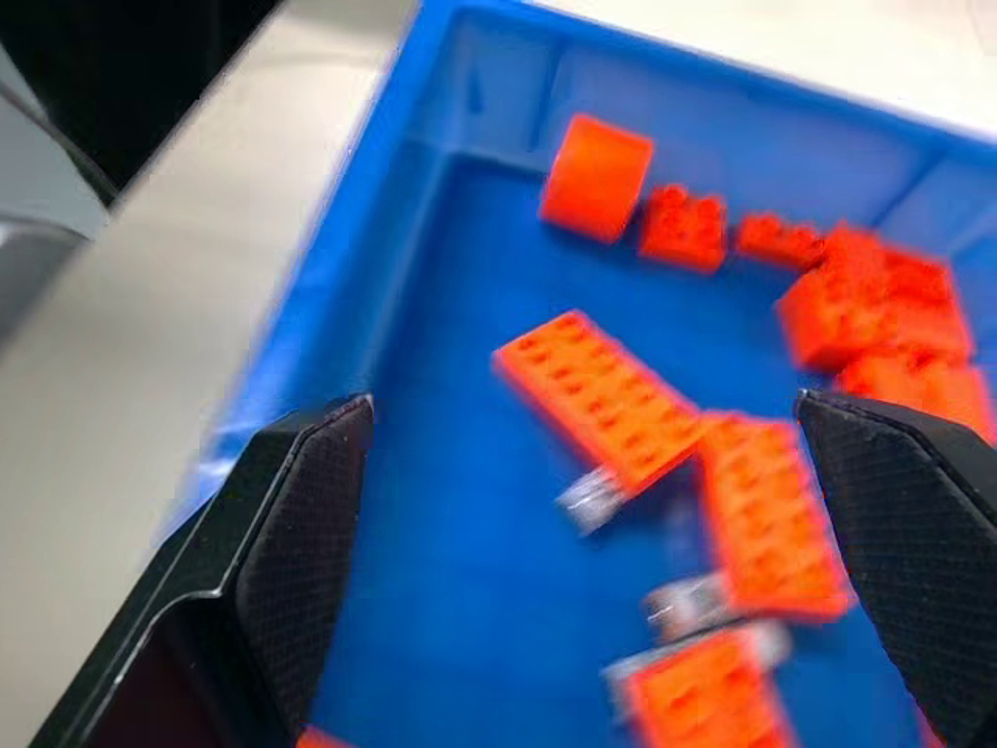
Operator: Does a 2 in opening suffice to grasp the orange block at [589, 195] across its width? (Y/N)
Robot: Y.
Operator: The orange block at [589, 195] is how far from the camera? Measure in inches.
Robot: 8.8
